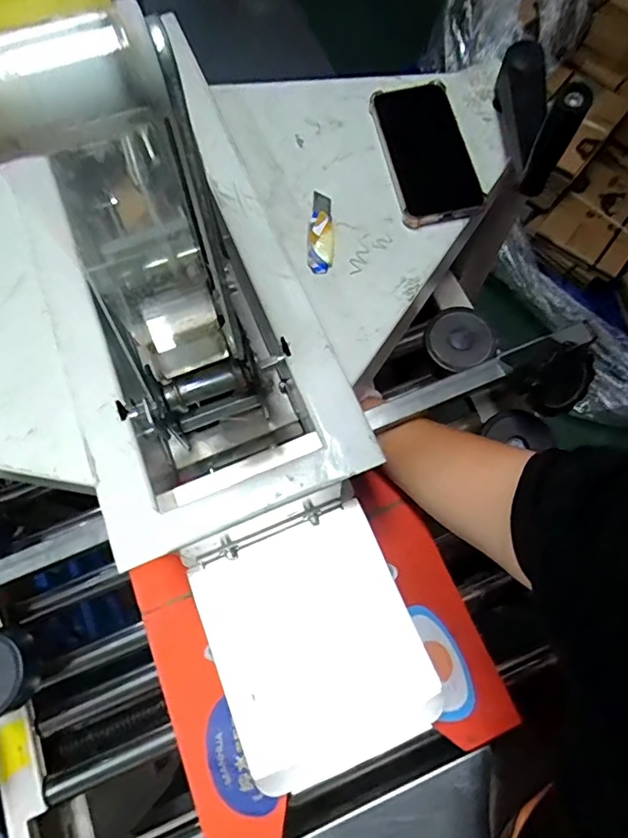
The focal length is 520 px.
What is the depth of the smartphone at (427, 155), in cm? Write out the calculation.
Edge pixels: (408, 87), (448, 221)
Actual span across the line of sight ≈ 14.1 cm
Apparent span = sqrt((448 - 408)^2 + (221 - 87)^2) = 140 px
Depth = focal length * actual span / apparent span = 520 * 14.1 / 140 = 52.4 cm
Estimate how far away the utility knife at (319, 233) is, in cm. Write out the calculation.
Edge pixels: (320, 192), (320, 275)
Actual span across the line of sight ≈ 7.9 cm
Apparent span = 275 - 192 = 83 px
Depth = focal length * actual span / apparent span = 520 * 7.9 / 83 = 49.5 cm
